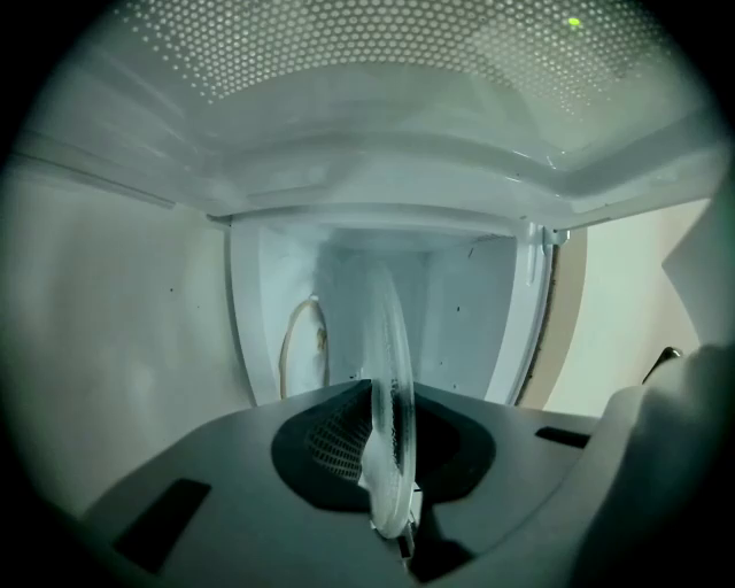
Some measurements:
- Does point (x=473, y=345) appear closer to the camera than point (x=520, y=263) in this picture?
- No
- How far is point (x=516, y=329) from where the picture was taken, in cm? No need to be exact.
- About 10 cm
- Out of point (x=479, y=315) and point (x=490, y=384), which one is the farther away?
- Point (x=479, y=315)
